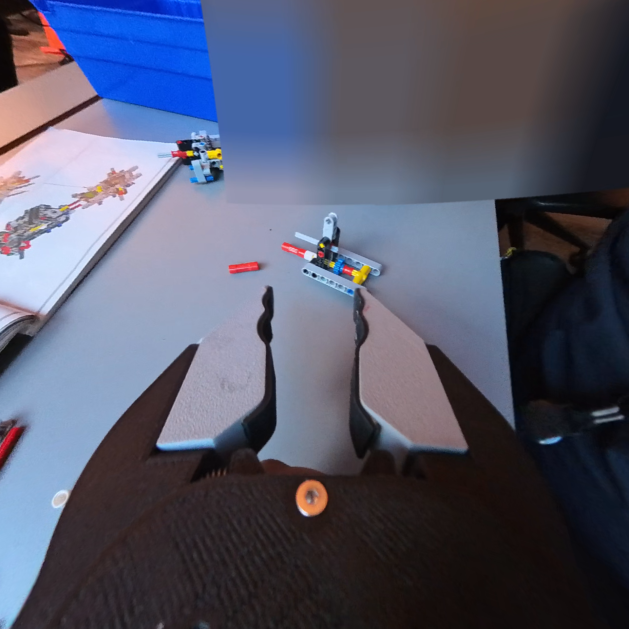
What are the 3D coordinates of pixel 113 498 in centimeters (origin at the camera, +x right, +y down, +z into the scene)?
(-4.1, 3.7, 5.3)

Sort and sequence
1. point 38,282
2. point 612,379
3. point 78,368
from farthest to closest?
point 38,282 → point 78,368 → point 612,379

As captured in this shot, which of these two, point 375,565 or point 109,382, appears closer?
point 375,565

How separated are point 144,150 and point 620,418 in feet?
1.585

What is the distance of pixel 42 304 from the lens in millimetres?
202

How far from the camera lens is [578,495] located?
0.169 meters

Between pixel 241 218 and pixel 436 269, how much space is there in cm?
18.9

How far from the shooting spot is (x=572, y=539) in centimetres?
17.8

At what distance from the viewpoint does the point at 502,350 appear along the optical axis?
0.608 feet

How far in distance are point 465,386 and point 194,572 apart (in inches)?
2.97

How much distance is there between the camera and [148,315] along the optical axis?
0.202 metres

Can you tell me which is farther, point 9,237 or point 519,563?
point 9,237

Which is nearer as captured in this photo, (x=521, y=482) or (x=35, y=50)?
(x=521, y=482)

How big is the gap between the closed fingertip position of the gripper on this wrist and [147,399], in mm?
99

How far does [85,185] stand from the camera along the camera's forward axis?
0.934ft

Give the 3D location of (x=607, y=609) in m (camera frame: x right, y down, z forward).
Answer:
(0.189, 0.189, 0.170)

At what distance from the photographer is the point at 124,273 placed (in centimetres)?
22.5

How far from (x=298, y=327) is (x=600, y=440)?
18.7 cm

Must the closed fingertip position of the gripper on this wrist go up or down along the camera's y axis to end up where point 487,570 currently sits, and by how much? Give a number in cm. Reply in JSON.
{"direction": "down", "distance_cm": 5.5}

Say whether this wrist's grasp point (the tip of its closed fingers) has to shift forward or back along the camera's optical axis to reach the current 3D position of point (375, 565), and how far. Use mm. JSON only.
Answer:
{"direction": "back", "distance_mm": 110}

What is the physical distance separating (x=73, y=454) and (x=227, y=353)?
0.470ft

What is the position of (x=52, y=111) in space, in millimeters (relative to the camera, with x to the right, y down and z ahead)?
(-390, -302, 392)

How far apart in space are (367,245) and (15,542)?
0.286 m

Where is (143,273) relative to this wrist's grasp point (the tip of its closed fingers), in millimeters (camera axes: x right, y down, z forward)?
(-145, -20, 72)

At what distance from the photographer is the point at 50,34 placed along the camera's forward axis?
2277mm

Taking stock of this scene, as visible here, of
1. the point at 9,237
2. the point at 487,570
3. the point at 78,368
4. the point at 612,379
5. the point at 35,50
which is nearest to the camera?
the point at 487,570

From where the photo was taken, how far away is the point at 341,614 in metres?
0.038
